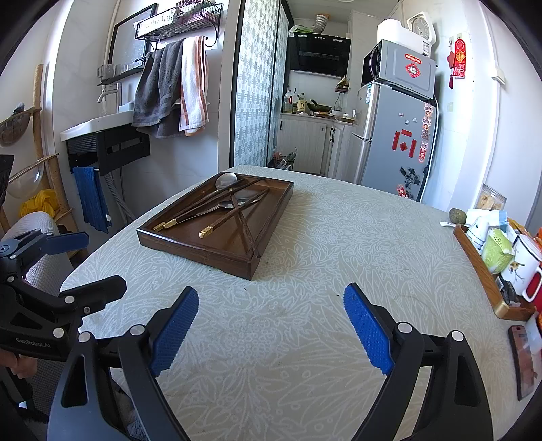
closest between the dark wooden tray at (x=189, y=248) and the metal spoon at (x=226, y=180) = dark wooden tray
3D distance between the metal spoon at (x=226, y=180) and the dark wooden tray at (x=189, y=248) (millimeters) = 241
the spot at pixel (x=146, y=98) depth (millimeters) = 595
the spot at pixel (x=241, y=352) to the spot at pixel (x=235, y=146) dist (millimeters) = 1141
